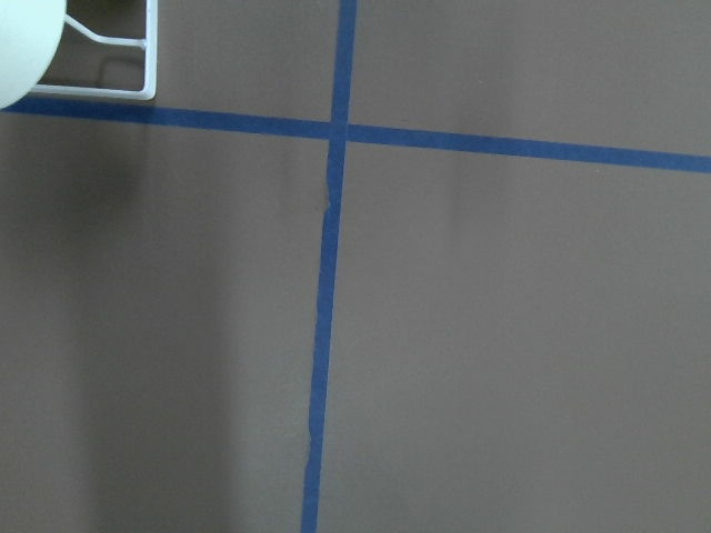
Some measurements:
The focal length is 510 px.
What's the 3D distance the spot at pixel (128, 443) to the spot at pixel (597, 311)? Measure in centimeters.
About 29.8 cm
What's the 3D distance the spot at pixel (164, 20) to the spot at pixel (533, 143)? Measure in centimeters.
About 22.0 cm
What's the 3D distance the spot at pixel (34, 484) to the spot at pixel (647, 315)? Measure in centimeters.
About 39.0 cm
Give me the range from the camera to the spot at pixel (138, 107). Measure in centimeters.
About 28.5 cm
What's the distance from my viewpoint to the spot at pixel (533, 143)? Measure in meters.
About 0.305 m
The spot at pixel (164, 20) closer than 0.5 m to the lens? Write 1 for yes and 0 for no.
1
